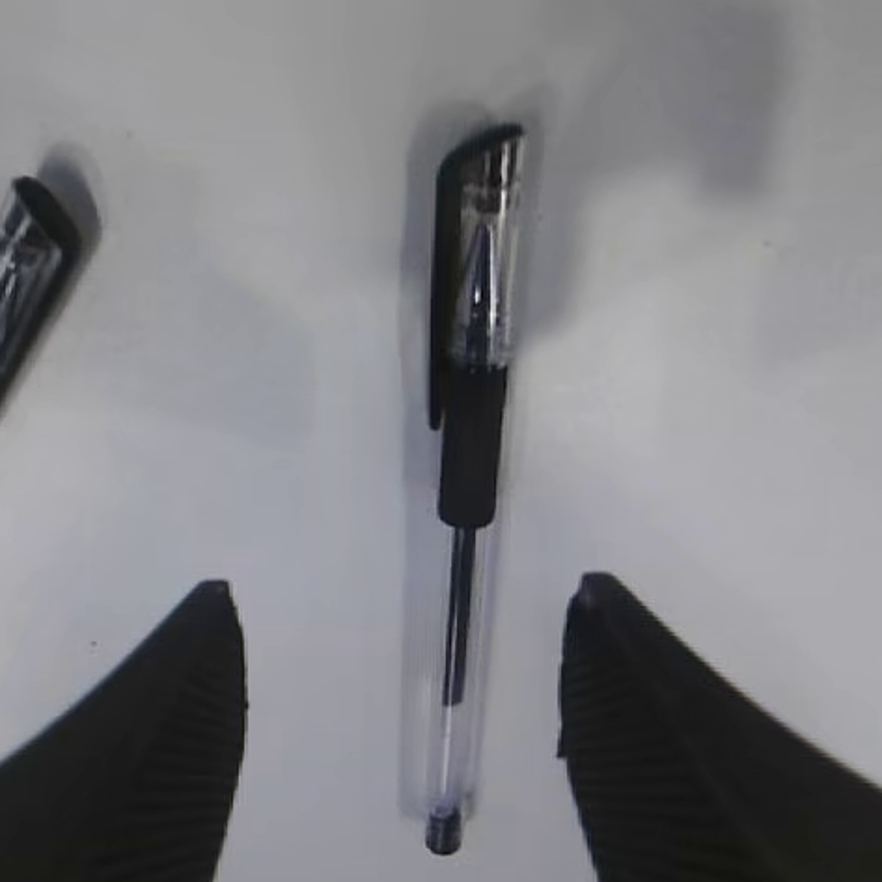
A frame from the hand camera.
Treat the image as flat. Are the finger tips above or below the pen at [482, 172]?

Below.

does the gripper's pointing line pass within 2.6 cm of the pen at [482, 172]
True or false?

False.

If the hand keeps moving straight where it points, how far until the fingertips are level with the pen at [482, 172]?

4 cm.

